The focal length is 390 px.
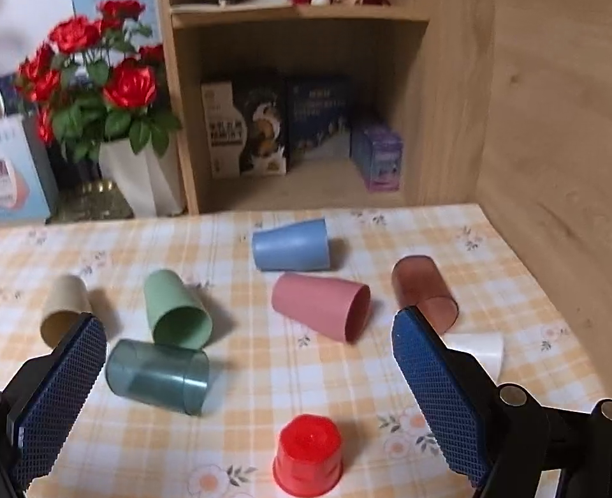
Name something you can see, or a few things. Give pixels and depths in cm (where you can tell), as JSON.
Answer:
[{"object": "wooden wall", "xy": [603, 110]}, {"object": "red cup", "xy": [308, 456], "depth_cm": 28.1}]

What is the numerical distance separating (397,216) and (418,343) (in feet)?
2.04

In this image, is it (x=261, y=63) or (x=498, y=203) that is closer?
(x=498, y=203)

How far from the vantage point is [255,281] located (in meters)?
0.56

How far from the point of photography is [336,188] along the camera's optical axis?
2.762 feet

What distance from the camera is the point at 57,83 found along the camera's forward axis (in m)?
0.47

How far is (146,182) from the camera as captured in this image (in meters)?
0.66

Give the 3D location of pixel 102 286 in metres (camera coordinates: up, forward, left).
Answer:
(-0.061, 0.536, 0.302)

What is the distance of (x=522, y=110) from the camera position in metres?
0.54

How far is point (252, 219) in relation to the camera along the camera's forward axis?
69.5 centimetres

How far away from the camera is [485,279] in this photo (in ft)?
1.83

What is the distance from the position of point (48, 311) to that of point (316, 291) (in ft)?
1.05

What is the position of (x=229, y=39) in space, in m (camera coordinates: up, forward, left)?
(0.494, 0.830, 0.169)

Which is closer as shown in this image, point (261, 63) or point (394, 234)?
point (394, 234)

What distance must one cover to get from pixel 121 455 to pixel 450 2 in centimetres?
76.3

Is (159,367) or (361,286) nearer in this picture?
(159,367)

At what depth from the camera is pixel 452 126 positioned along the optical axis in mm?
652

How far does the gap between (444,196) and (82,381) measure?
732mm
